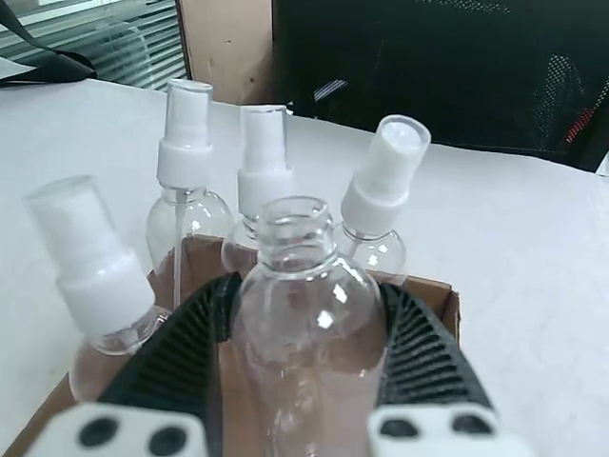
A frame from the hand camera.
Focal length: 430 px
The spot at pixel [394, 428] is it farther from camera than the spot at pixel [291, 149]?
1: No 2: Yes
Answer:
1: No
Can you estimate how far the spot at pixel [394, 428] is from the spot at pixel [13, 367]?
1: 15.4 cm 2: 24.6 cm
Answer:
2: 24.6 cm
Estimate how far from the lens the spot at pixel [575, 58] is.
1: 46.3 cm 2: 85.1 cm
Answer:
1: 46.3 cm
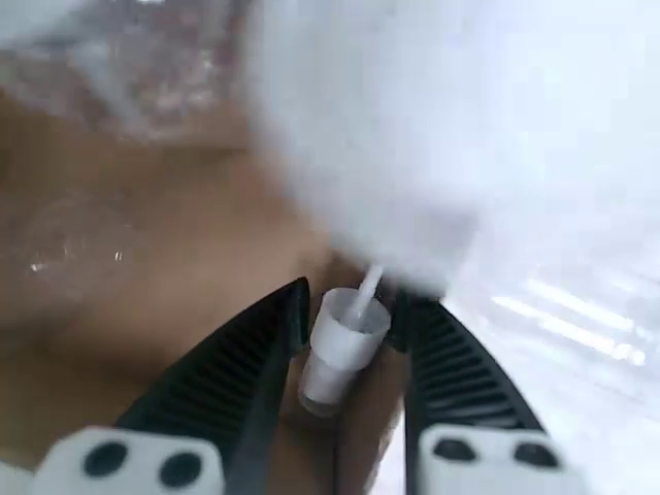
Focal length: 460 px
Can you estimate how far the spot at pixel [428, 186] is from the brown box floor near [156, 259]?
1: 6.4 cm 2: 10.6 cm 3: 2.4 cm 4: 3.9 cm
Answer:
2: 10.6 cm
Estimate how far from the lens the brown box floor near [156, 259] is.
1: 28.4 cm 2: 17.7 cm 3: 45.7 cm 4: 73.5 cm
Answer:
2: 17.7 cm
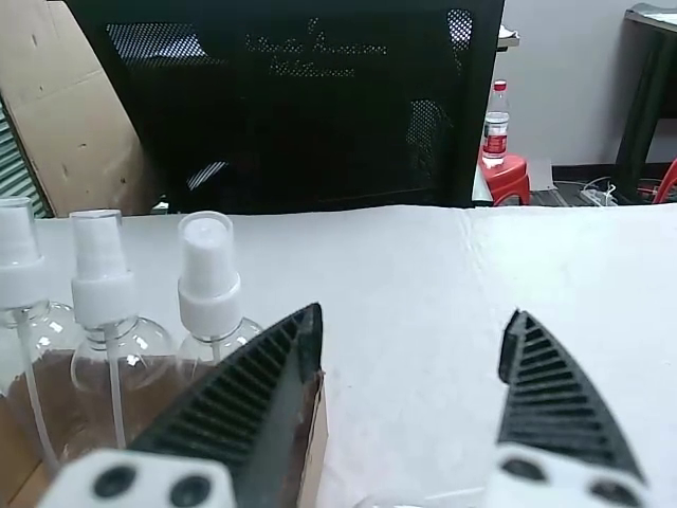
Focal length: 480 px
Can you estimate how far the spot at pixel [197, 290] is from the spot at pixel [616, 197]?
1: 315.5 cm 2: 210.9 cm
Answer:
2: 210.9 cm
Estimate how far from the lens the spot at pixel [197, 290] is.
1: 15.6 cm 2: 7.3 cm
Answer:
1: 15.6 cm
